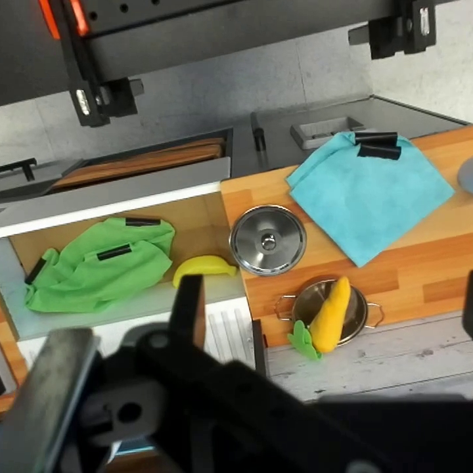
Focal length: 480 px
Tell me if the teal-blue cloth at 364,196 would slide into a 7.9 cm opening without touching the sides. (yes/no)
no
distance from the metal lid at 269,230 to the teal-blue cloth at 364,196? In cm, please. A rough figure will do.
13 cm
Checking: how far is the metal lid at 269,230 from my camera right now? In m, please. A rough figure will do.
0.62 m
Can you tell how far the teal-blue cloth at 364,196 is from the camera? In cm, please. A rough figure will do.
60 cm
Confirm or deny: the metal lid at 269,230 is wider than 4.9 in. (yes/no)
no
